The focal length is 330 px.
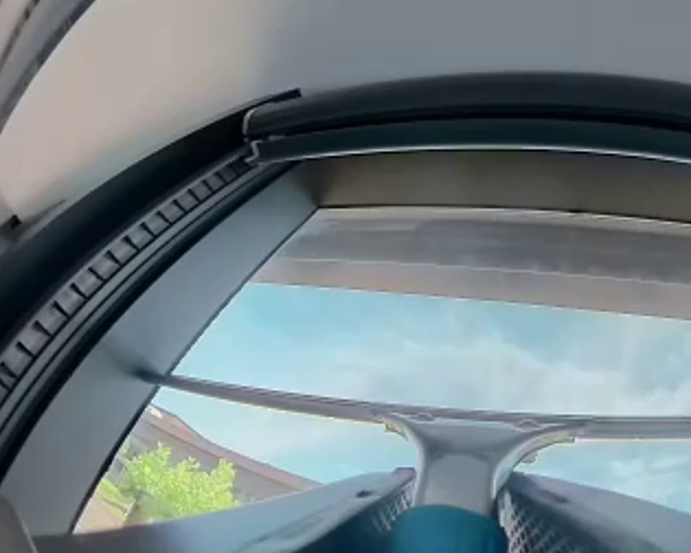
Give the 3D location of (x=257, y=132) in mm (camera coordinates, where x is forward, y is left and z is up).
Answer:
(282, 77, 118)

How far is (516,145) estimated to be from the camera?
17.6 cm

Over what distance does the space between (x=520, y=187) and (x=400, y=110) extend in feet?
0.37

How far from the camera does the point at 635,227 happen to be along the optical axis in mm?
213

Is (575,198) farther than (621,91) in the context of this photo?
Yes

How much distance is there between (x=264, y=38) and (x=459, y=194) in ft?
0.89

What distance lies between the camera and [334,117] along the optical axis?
246mm

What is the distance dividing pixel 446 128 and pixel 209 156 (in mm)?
193

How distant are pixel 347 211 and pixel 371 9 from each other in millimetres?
191

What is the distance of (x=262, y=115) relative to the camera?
0.930ft

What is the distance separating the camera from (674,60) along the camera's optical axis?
15.5 centimetres

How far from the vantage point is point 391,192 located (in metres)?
0.30

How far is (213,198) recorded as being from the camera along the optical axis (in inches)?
9.84

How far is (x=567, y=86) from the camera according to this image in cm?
17.0

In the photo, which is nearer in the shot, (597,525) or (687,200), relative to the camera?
(597,525)

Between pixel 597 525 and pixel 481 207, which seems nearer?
pixel 597 525

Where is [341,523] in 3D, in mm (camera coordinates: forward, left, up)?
(70, 5, -58)
